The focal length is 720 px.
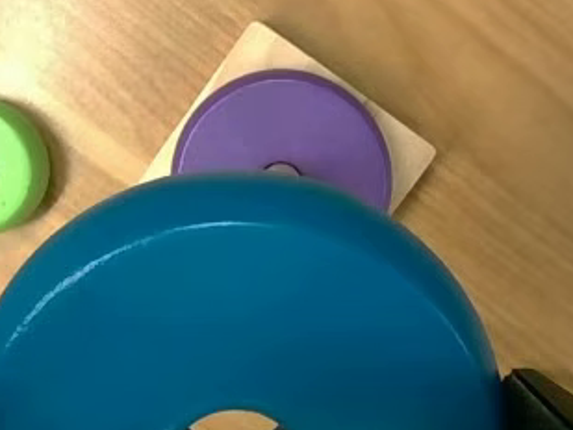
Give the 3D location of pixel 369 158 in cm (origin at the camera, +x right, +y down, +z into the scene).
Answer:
(2.8, -2.0, 24.8)

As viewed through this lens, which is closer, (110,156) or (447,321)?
(447,321)

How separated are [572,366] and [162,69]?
8.09 inches

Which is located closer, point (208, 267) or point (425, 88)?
point (208, 267)

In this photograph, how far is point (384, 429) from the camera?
3.37 inches

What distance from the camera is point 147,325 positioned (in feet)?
0.262

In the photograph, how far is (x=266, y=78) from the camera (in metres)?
0.244

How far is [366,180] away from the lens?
25.0 cm

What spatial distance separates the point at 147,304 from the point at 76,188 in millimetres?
221

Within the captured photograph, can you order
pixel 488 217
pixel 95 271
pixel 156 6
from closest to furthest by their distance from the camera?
pixel 95 271 → pixel 156 6 → pixel 488 217

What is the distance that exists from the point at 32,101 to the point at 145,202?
8.69 inches

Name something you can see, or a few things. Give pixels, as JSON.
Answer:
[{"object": "glossy dark blue ring", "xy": [234, 334]}, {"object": "purple ring", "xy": [280, 125]}]

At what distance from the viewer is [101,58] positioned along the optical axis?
0.277 meters

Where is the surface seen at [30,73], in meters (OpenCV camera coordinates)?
(-0.102, -0.057, 0.277)

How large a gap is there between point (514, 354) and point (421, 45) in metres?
0.132

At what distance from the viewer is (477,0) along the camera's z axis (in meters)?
0.277

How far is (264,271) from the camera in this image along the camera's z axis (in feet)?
0.261

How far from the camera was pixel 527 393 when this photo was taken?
0.284 feet
